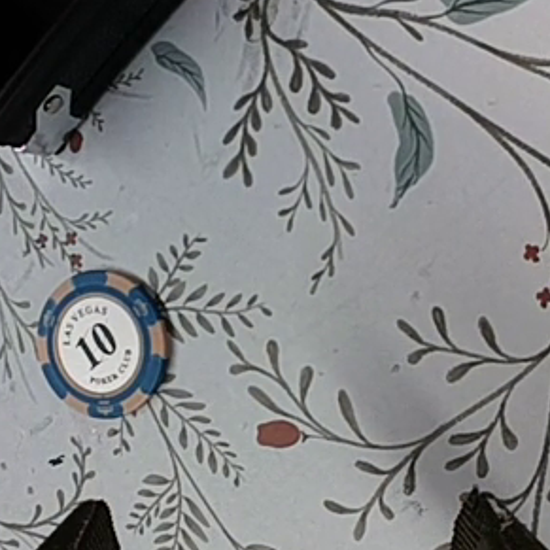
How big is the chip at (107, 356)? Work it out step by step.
Real size ≈ 3.9 cm
Opposite edges: (80, 275), (126, 413)
Apparent size = √((126 − 80)² + (413 − 275)²) = 145 px
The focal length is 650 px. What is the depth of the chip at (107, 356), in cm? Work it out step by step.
Depth = focal length × real size / apparent size = 650 × 3.9 / 145 = 17.5 cm
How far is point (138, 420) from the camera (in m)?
0.16
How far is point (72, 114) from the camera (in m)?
0.17
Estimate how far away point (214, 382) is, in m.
0.16
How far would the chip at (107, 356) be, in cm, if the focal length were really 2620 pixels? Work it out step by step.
Depth = focal length × real size / apparent size = 2620 × 3.9 / 145 = 70.5 cm
